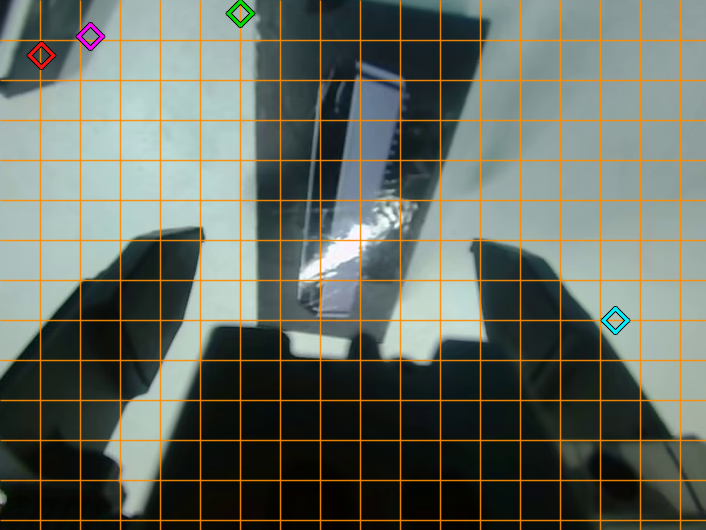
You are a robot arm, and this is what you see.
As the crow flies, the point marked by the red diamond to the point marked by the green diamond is 0.064 meters.
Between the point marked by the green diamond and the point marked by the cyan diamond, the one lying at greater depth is the point marked by the cyan diamond.
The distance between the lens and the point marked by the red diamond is 0.101 meters.
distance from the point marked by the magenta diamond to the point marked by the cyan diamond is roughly 0.238 meters
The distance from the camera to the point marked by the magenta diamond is 0.106 meters.
